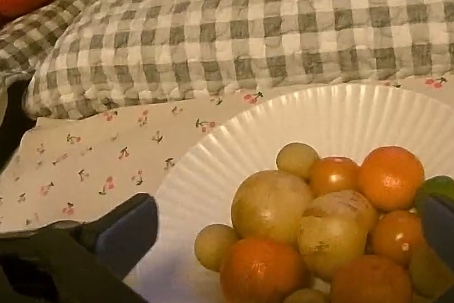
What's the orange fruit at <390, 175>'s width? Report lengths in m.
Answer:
0.033 meters
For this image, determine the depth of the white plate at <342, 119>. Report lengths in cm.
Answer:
30.1 centimeters
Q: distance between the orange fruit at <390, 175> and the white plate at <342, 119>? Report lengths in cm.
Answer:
7.2 centimeters
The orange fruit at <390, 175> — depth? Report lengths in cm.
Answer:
23.7 centimeters
